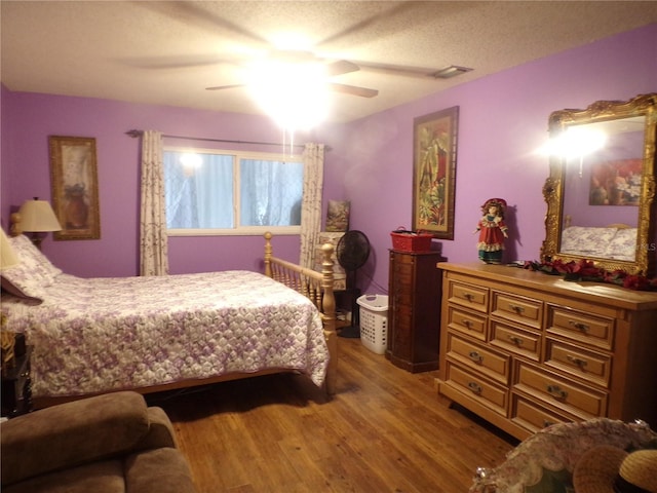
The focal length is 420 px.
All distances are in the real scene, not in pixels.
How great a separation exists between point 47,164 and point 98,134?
0.53 meters

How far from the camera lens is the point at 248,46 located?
8.40ft

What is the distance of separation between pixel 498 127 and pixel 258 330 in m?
2.26

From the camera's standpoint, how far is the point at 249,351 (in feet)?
8.96

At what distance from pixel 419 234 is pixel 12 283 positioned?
2.81 m

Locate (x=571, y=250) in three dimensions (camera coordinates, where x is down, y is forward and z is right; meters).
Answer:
(0.02, 2.56, 1.48)

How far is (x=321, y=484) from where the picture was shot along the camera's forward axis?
2049 millimetres

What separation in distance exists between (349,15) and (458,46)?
79 cm

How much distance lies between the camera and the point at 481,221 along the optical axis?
3018 mm

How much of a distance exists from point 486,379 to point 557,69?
78.3 inches

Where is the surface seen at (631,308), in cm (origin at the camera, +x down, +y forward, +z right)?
(26, 177, 128)

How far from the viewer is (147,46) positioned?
258 centimetres

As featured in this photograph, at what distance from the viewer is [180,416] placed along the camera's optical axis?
2.71 metres

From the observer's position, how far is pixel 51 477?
131 cm

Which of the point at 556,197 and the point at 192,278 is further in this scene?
the point at 192,278

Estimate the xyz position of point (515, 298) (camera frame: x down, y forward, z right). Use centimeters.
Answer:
(29, 232, 103)

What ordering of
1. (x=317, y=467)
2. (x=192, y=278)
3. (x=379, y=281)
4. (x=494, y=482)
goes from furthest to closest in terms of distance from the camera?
(x=379, y=281) > (x=192, y=278) > (x=317, y=467) > (x=494, y=482)

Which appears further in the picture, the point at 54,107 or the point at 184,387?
the point at 54,107

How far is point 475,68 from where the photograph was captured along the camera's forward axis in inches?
117

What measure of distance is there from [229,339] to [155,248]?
1.99 meters

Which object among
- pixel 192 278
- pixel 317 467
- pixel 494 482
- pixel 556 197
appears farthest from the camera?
pixel 192 278

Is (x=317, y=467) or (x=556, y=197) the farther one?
(x=556, y=197)

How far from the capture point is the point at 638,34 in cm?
225
